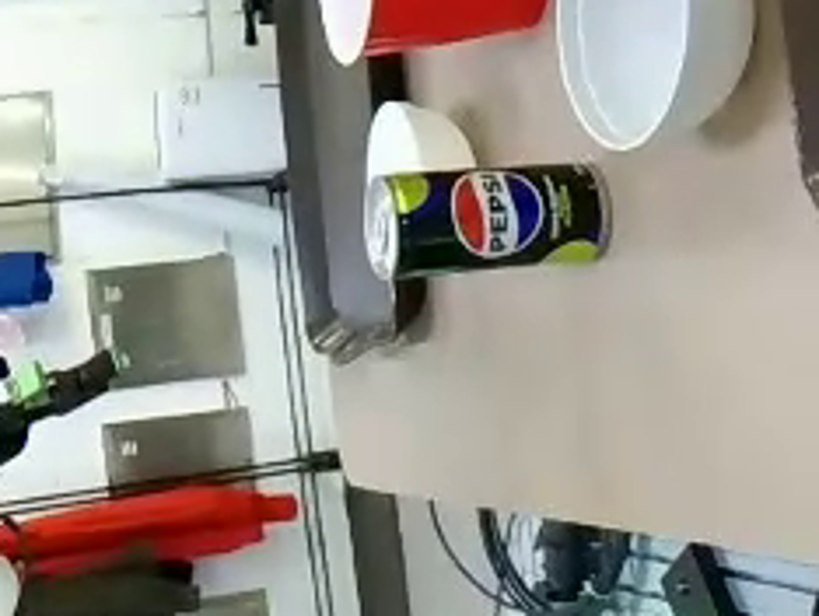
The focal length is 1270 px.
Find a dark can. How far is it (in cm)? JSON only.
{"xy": [470, 218], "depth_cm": 60.3}
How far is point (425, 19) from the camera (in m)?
0.627
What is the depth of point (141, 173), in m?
3.816
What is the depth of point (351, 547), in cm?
449.1
